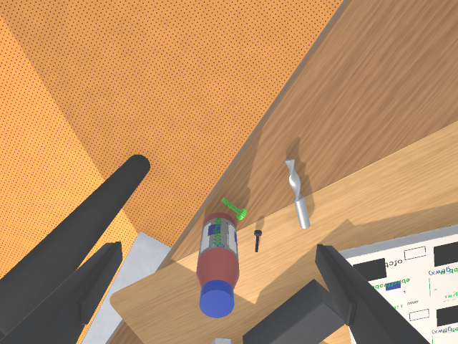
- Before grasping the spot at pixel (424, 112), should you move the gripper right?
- yes
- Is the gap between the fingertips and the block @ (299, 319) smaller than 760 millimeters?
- yes
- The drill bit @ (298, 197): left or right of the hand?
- right
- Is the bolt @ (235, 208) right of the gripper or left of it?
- right
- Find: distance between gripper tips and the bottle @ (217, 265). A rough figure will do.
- roughly 17 centimeters
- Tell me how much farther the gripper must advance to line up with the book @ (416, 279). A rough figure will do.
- roughly 22 centimeters
